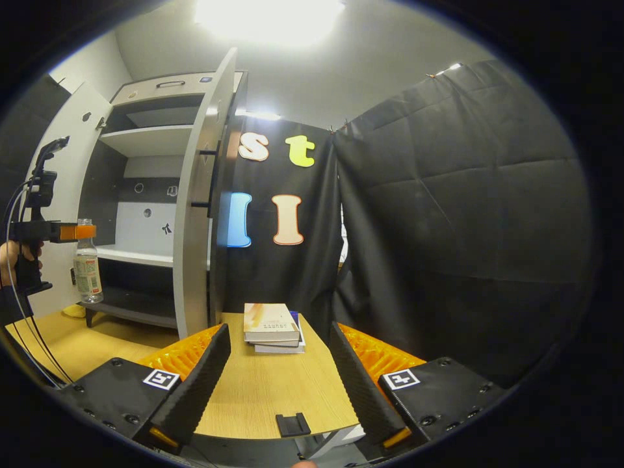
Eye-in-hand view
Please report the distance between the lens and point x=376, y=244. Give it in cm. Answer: about 96.3 centimetres
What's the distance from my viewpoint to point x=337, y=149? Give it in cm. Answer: about 127.6 centimetres
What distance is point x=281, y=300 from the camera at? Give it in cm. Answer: about 103.5 centimetres
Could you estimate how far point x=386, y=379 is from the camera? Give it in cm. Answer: about 6.6 centimetres
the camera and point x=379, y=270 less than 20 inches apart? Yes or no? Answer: no
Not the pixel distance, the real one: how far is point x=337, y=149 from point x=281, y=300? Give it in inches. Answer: about 44.1 inches
